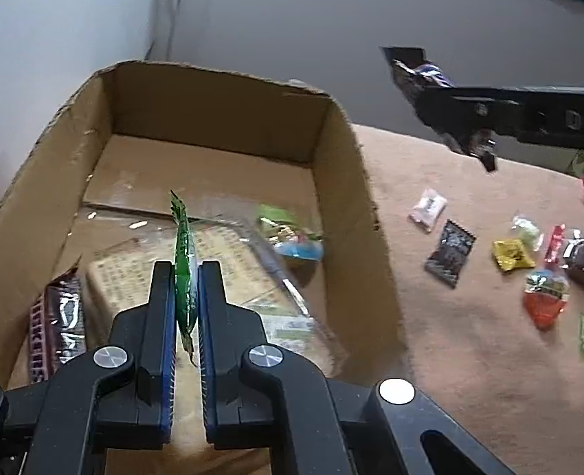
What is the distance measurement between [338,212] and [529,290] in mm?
170

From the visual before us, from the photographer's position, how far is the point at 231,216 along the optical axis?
264mm

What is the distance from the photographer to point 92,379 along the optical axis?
0.225 feet

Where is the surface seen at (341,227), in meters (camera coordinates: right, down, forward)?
(0.029, -0.005, 0.247)

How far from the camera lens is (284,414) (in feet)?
0.225

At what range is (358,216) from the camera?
22.7 cm

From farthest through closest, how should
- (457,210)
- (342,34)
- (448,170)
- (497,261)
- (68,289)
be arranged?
(342,34), (448,170), (457,210), (497,261), (68,289)

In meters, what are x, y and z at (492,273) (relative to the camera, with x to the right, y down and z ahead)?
(0.157, 0.033, 0.301)

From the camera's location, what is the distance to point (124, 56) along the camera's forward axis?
49.5cm

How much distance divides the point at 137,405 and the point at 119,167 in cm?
22.6

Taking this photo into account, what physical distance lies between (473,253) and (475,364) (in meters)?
0.097

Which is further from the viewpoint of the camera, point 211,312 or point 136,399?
point 211,312

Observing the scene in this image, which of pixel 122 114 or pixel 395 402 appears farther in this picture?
pixel 122 114

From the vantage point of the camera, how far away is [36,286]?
0.183 metres

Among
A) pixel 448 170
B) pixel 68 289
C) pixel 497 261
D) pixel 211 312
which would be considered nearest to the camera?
pixel 211 312

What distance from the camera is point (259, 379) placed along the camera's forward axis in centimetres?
7.9

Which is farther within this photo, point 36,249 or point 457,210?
point 457,210

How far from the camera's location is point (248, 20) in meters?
0.684

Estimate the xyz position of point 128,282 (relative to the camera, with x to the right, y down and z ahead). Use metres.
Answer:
(-0.071, 0.022, 0.178)

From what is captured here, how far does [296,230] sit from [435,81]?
0.366 ft

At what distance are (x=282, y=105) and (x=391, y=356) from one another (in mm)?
189

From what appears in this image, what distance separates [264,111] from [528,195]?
29.2 centimetres

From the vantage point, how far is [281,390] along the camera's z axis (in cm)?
7.5
